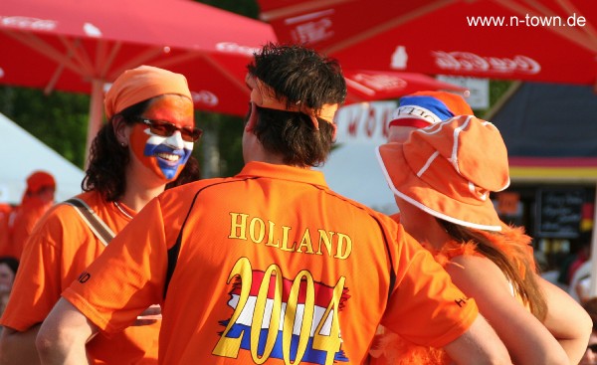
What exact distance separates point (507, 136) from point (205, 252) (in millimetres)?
24039

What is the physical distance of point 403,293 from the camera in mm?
4406

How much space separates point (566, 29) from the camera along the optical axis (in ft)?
33.6

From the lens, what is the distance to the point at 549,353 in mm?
4590

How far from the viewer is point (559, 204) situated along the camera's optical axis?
88.5 ft

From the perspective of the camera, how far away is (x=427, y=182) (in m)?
5.11

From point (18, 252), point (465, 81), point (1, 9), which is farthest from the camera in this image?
point (465, 81)

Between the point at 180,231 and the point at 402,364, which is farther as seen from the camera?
the point at 402,364

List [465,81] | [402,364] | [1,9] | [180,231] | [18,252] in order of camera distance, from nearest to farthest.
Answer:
[180,231] < [402,364] < [1,9] < [18,252] < [465,81]

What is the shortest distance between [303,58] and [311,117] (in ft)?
0.57

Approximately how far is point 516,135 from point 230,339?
23983 millimetres

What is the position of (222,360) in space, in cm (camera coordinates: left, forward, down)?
(16, 419, 38)

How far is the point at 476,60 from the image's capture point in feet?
35.8

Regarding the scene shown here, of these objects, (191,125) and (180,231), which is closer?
(180,231)

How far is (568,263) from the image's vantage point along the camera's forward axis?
813 inches

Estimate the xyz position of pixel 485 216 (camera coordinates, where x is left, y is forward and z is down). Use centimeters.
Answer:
(-49, 509, 9)

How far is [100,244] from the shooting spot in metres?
5.95

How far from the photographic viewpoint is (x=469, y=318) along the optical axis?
4391 millimetres

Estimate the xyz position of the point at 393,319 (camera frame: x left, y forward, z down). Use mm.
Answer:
(-220, 4500, 318)

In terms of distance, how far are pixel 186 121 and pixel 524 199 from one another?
2173cm

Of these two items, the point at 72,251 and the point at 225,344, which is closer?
the point at 225,344

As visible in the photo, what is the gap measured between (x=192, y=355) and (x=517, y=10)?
6.23 metres

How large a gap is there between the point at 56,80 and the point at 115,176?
1141cm
